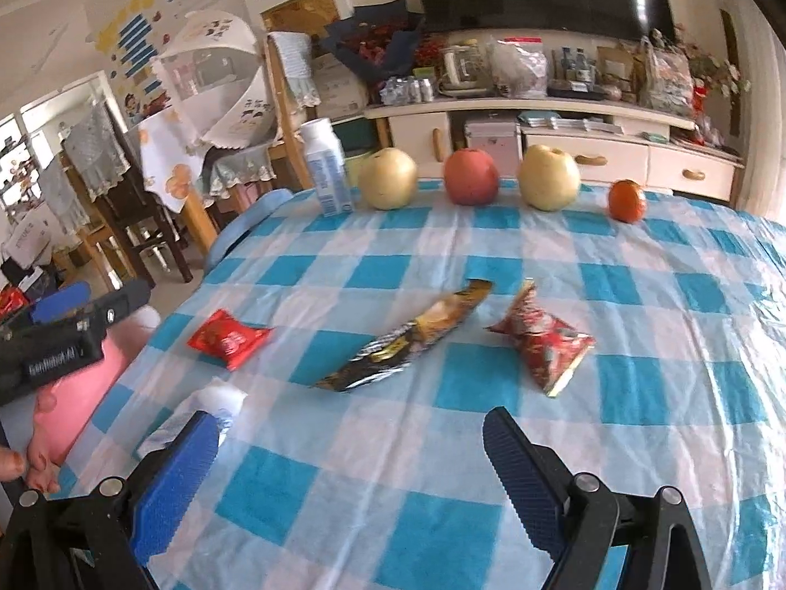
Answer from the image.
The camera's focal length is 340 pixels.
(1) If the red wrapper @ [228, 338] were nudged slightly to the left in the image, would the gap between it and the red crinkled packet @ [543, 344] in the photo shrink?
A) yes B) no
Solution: B)
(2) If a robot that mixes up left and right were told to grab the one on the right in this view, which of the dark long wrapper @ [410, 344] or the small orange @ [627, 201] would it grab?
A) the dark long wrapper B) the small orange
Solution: A)
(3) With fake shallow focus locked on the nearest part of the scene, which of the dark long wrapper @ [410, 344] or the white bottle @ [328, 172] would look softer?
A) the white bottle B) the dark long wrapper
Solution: A)
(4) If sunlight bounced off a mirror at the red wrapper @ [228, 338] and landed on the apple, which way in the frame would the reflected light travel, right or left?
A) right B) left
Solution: A)
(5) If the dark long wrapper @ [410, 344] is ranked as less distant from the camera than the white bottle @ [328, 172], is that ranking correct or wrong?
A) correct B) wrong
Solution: A)
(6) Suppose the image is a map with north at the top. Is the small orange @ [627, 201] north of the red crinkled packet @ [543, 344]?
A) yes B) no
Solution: A)
